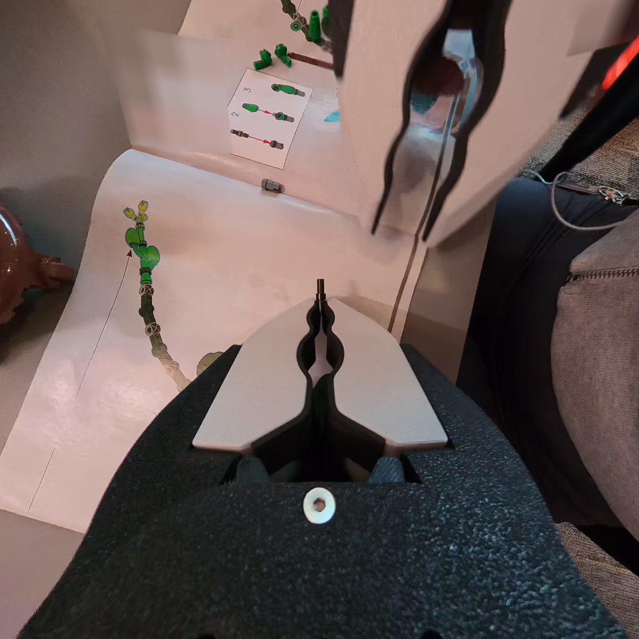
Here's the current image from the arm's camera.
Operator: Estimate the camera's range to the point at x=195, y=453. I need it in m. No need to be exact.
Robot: 0.06 meters.
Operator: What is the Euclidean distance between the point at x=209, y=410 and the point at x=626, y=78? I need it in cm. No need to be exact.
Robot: ~49 centimeters
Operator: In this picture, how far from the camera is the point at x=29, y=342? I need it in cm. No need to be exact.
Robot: 14 centimeters.
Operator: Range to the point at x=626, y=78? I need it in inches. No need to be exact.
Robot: Estimated at 11 inches.
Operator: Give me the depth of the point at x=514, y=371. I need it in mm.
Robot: Maybe 245 millimeters.
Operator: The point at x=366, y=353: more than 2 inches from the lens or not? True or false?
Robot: true
